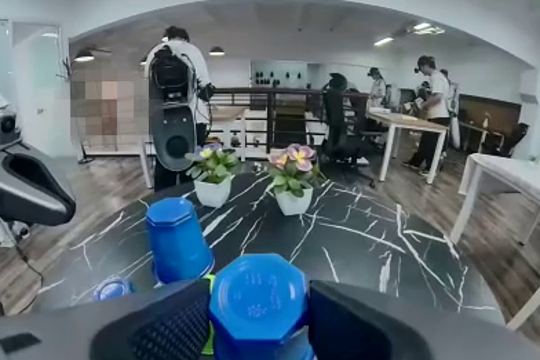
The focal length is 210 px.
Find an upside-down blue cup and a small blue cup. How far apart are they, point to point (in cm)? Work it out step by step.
Upside-down blue cup: pixel (178, 242), depth ~ 19.0 cm
Small blue cup: pixel (113, 288), depth ~ 18.3 cm
Gap across the image ~ 10.1 cm
Depth gap = 19.0 - 18.3 = 0.7 cm
Straight-line distance = sqrt(gap across the image**2 + depth gap**2) = sqrt(10.1**2 + 0.7**2) = 10.1 cm
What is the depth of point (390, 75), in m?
3.860
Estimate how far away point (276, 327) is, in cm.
8.9
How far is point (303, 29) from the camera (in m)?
3.524
